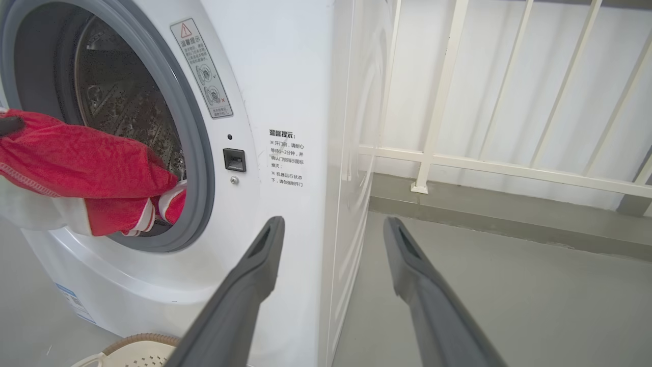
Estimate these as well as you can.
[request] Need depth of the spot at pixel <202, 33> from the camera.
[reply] Around 7.8 in.
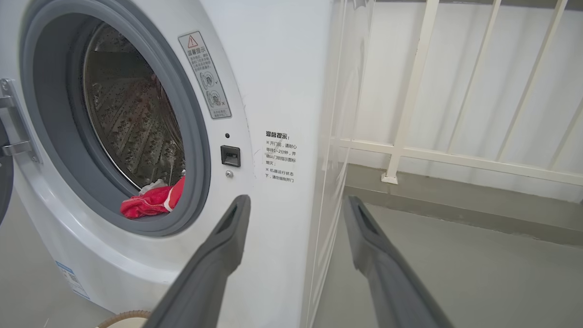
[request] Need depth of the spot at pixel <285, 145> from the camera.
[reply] Around 8.3 in.
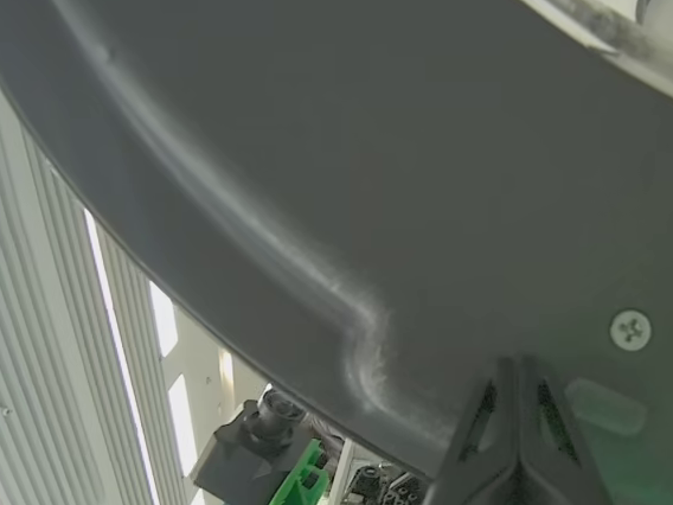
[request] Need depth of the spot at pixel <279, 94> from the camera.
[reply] Around 5.5 in.
